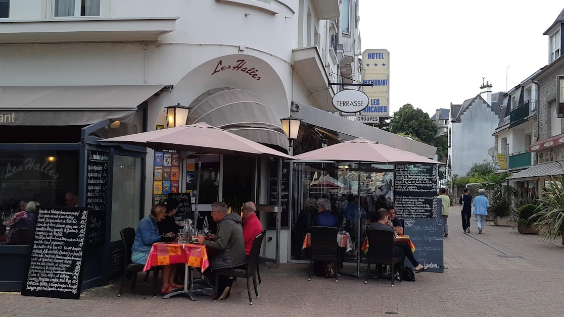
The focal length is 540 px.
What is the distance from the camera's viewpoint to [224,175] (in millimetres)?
12172

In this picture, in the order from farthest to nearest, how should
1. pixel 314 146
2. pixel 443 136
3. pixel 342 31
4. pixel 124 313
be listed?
pixel 443 136 → pixel 342 31 → pixel 314 146 → pixel 124 313

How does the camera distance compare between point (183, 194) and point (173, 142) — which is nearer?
point (173, 142)

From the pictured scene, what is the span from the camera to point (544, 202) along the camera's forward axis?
16.9 metres

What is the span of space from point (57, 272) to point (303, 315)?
12.2 ft

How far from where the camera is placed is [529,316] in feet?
24.4

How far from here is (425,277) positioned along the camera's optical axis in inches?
420

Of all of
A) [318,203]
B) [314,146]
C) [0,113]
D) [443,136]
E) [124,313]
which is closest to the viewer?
[124,313]

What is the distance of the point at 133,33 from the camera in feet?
33.3

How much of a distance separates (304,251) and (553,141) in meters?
16.9

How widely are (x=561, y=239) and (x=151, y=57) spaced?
14.3 m

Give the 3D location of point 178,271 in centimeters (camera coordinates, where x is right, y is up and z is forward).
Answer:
(-172, -189, 898)

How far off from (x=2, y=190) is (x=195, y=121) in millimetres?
3652

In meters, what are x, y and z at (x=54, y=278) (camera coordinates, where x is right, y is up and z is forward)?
(-3.35, -1.77, 7.94)

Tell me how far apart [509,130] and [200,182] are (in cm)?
2953

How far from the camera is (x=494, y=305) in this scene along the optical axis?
8125 millimetres

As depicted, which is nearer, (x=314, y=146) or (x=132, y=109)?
(x=132, y=109)

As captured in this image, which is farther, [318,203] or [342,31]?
[342,31]

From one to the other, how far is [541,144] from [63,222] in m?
23.0

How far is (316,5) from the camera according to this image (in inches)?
652

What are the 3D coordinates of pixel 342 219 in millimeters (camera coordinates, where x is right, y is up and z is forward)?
(1284, -1295, 11352)

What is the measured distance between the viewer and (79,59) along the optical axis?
425 inches

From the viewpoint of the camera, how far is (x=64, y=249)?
8016 mm
